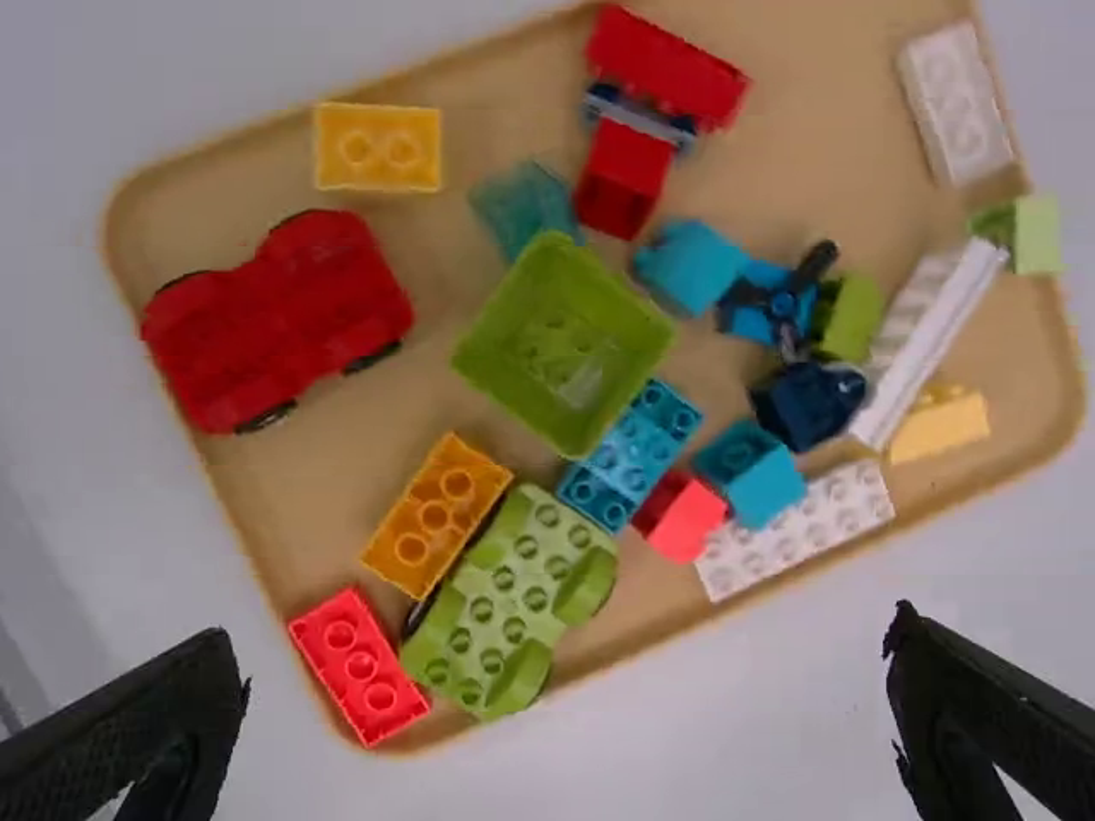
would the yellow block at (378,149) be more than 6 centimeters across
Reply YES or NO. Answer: NO
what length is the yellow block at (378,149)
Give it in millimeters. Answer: 48 millimeters
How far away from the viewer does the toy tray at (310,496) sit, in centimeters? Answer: 28.6 centimeters
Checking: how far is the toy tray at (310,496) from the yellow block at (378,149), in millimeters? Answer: 145 millimeters
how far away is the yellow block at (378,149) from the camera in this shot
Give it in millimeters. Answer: 258 millimeters
